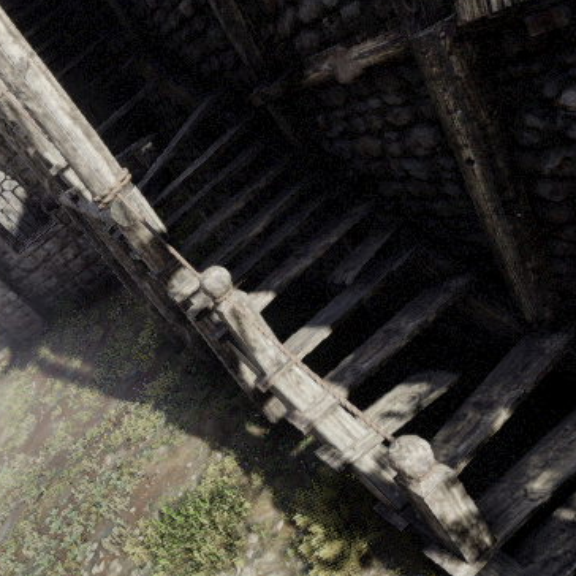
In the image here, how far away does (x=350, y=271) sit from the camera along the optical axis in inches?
218

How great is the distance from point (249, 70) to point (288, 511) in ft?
16.4

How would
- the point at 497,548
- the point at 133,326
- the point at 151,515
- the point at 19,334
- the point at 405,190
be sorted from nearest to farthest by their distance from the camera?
the point at 497,548 < the point at 405,190 < the point at 151,515 < the point at 133,326 < the point at 19,334

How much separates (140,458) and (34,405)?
292 inches

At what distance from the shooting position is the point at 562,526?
418 centimetres

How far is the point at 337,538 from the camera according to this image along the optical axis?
519 centimetres

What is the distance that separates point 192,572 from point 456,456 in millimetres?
3596

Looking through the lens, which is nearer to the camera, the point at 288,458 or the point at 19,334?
the point at 288,458

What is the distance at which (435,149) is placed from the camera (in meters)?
4.63

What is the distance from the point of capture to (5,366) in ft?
52.5

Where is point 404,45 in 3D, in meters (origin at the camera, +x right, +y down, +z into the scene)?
(0.77, -1.68, 4.06)

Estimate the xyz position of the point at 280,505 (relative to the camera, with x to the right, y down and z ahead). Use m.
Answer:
(-0.10, 2.69, 5.96)

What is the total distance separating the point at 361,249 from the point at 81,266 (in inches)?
513

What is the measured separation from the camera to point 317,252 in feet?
18.1

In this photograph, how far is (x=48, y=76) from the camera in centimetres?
485

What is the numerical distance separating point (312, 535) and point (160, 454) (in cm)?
365

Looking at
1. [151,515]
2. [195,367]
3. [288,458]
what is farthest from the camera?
[195,367]

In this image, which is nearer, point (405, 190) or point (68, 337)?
point (405, 190)

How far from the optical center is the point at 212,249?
1275cm

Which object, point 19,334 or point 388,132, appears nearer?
point 388,132

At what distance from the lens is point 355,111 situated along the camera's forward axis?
16.8ft

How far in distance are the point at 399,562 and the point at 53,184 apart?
823 centimetres

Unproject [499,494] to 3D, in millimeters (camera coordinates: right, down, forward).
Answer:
(1702, 1727, 4284)
